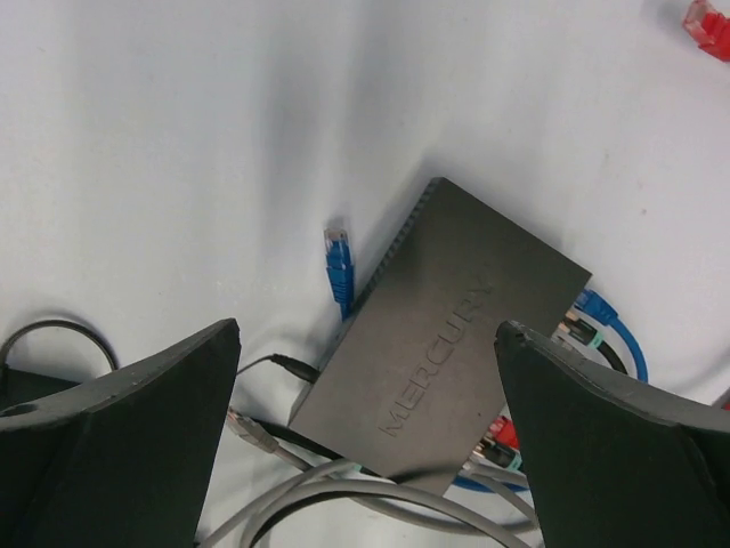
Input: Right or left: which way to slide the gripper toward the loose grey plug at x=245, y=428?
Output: left
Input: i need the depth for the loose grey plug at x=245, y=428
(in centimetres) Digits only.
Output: 26
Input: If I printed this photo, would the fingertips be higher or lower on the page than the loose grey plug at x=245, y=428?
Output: higher
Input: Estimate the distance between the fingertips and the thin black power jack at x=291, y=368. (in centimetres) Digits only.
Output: 11
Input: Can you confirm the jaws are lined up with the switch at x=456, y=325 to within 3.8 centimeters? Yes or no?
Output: no
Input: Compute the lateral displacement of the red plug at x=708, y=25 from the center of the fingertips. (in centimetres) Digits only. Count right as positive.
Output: +16
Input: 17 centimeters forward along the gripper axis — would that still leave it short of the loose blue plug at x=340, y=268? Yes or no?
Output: no
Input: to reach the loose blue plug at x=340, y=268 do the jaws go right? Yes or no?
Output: no
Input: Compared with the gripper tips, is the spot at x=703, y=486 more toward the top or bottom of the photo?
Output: bottom
